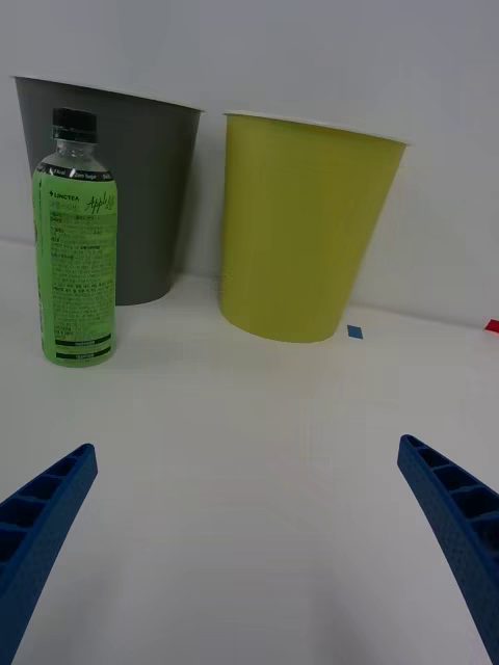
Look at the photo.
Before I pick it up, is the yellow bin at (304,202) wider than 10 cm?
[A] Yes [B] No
[A]
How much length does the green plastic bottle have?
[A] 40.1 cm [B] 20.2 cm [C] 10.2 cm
[B]
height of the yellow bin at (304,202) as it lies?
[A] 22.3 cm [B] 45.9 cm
[A]
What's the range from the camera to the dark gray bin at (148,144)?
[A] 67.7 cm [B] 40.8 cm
[B]
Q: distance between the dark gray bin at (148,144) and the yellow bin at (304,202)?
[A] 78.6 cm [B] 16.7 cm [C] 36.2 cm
[B]
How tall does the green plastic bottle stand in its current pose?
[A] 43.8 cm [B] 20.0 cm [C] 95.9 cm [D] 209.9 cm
[B]
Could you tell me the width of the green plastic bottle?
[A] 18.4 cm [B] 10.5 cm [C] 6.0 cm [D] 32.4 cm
[C]
